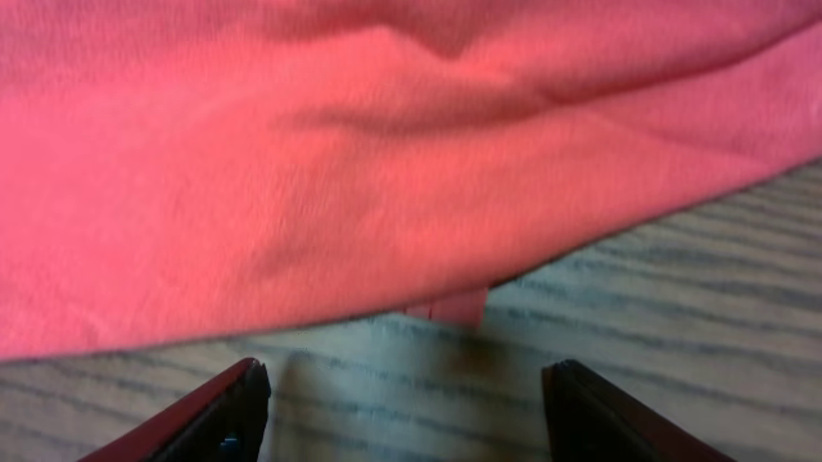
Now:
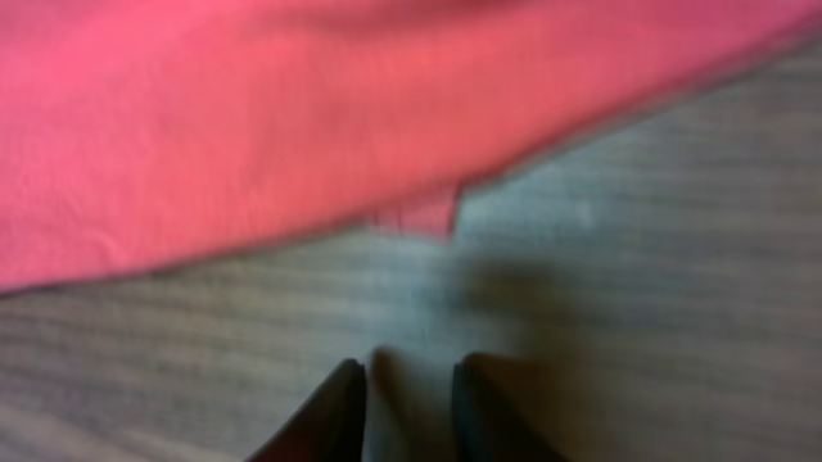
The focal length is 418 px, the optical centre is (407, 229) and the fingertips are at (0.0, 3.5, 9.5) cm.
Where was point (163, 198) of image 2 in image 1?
[165, 281]
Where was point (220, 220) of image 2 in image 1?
[226, 306]
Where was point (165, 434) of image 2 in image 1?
out of view
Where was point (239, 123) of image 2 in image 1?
[259, 212]
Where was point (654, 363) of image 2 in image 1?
out of view
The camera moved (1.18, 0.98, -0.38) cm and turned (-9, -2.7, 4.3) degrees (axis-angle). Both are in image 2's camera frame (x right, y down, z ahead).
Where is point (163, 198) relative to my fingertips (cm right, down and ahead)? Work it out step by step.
In image 1: (165, 281)
Lens distortion: small
With the camera's turn undone = (165, 281) rotated by (9, 2.7, -4.3) degrees = (195, 231)
Disparity in y = 231 − 198 = 33 px
Pixels from centre = 231 − 229 = 2 px
Depth = (focal length × move down − pixels from centre × move ahead) / disparity = (418 × 0.98 − 2 × (-0.38)) / 33 = (409.64 − (-0.76)) / 33 = 410.4 / 33 = 12.4 cm
Right of the camera = (x − centre x) × depth / focal length = (163 − 407) × 12.4 / 418 = -7.2 cm
Down from the camera = (y − centre y) × depth / focal length = (198 − 229) × 12.4 / 418 = -0.9 cm
Offset = (right, down, depth) − fingertips = (-7.2, -0.9, 12.4) − (0.0, 3.5, 9.5) = (-7.2, -4.4, 2.9) cm
Between the fingers? no
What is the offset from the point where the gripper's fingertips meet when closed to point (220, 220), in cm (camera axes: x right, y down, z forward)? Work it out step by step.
In image 1: (226, 306)
Lens distortion: small
With the camera's turn undone = (226, 306) rotated by (9, 2.7, -4.3) degrees = (256, 251)
Disparity in x = 256 − 220 = 36 px
Pixels from centre = 256 − 407 = -151 px
Depth = (focal length × move right − pixels from centre × move ahead) / disparity = (418 × 1.18 − (-151) × (-0.38)) / 36 = (493.24 − 57.38) / 36 = 435.86 / 36 = 12.1 cm
Right of the camera = (x − centre x) × depth / focal length = (220 − 407) × 12.1 / 418 = -5.4 cm
Down from the camera = (y − centre y) × depth / focal length = (220 − 229) × 12.1 / 418 = -0.3 cm
Offset = (right, down, depth) − fingertips = (-5.4, -0.3, 12.1) − (0.0, 3.5, 9.5) = (-5.4, -3.8, 2.6) cm
Between the fingers? no
